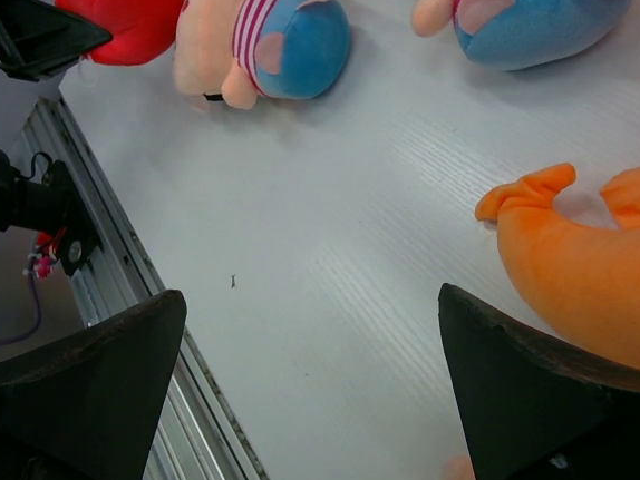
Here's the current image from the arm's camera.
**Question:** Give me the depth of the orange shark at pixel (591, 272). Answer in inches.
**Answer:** about 7.5in

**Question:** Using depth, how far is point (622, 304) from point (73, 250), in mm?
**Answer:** about 598mm

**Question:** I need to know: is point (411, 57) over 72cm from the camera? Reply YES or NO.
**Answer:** NO

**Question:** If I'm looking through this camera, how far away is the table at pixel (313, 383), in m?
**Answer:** about 0.329m

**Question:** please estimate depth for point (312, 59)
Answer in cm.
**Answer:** about 33.7cm

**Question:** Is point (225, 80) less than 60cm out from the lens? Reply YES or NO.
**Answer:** YES

